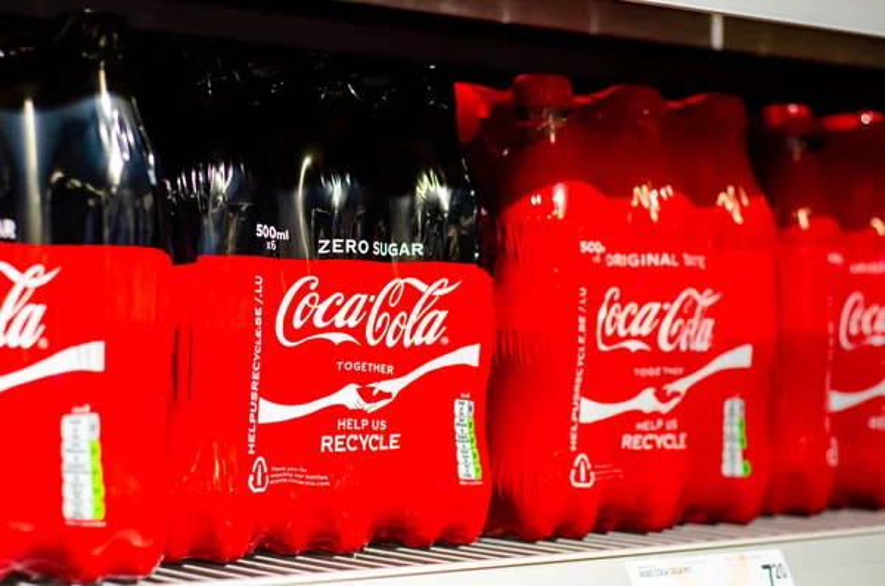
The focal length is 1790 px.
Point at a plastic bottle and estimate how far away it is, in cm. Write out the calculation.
Position in the image: (739, 307)
Edge pixels: (722, 95), (739, 520)
Size in the image = √((739 - 722)² + (520 - 95)²) = 425 px
Real size ≈ 22.5 cm
Depth = focal length × real size / size in the image = 1790 × 22.5 / 425 = 94.8 cm
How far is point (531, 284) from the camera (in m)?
0.896
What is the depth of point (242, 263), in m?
0.820
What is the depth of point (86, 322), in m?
0.762
